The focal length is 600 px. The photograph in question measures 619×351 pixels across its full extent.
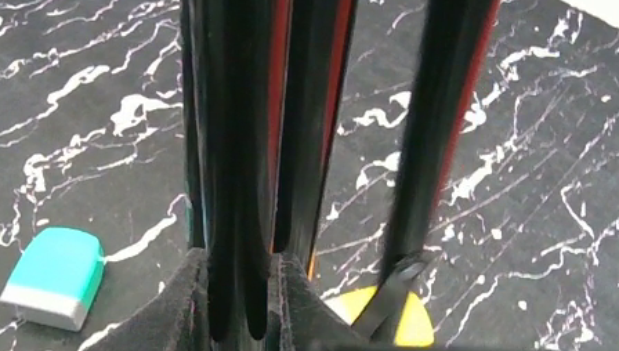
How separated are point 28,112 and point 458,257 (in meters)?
0.31

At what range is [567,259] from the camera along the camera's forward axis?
1.226 feet

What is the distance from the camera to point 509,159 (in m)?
0.42

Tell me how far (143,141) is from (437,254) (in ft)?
0.68

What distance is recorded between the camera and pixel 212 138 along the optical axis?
97 millimetres

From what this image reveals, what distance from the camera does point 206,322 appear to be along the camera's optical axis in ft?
0.36

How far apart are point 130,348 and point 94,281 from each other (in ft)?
0.86

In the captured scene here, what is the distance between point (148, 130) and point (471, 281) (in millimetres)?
235

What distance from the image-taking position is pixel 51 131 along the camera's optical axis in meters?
0.41

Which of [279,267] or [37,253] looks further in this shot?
[37,253]

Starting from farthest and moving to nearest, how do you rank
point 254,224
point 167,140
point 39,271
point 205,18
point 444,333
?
point 167,140 > point 444,333 > point 39,271 > point 254,224 > point 205,18

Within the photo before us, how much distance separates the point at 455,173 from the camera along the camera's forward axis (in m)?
0.41

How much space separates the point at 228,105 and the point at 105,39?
0.41 metres

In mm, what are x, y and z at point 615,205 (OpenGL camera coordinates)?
(200, -20, -403)

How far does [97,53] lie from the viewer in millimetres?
458

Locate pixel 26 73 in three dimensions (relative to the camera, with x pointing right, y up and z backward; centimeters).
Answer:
(-21.3, 7.6, -43.9)

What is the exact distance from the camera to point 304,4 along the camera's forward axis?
10.3cm

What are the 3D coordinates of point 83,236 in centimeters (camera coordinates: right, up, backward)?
(-12.9, -3.5, -33.3)

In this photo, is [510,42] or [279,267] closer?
[279,267]

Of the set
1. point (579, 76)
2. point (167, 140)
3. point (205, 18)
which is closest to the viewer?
point (205, 18)

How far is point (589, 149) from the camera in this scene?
432 millimetres

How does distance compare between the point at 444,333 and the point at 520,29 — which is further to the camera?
the point at 520,29

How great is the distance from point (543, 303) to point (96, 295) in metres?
0.26
